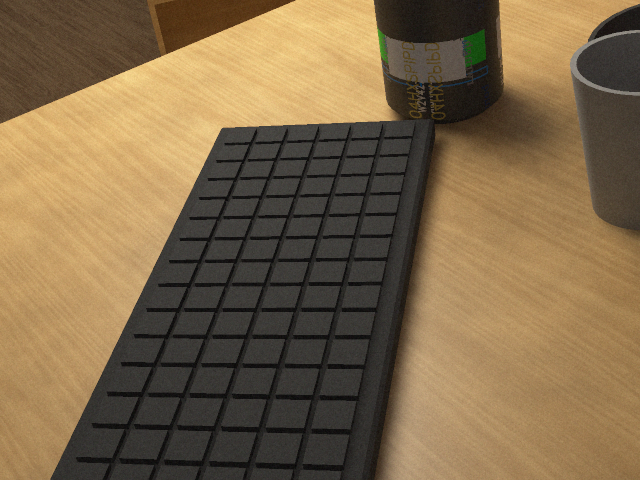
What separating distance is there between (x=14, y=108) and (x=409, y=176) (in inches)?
77.18

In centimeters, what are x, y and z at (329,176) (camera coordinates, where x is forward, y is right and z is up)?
(59.1, 0.5, 3.5)

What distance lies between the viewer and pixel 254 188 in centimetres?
59.0

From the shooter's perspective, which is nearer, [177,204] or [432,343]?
[432,343]

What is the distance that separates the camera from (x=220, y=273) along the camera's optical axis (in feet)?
1.74

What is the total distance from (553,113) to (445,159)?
0.251 feet

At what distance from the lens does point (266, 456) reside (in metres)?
0.43

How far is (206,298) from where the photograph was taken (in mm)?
515

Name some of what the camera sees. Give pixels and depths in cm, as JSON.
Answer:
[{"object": "keyboard", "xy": [267, 313], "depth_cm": 49.9}]

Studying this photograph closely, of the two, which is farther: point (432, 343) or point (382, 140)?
point (382, 140)

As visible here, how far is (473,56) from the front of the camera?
623mm

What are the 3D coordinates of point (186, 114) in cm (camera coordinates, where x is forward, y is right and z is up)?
(71.1, -8.7, 8.2)

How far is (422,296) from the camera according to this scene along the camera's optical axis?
0.52 metres

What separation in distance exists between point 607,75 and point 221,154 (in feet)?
0.72

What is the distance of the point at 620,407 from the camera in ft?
1.45

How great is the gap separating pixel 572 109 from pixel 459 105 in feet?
0.22

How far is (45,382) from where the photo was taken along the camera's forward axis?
0.51 metres
